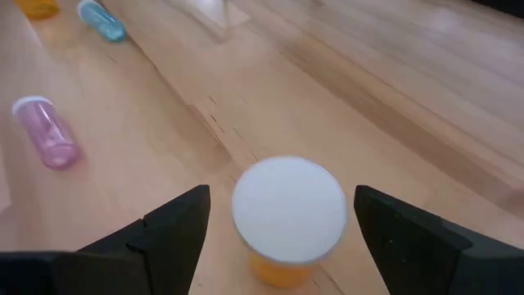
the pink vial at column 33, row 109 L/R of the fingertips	left
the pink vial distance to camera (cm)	20.3
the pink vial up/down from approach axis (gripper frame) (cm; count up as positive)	1.3
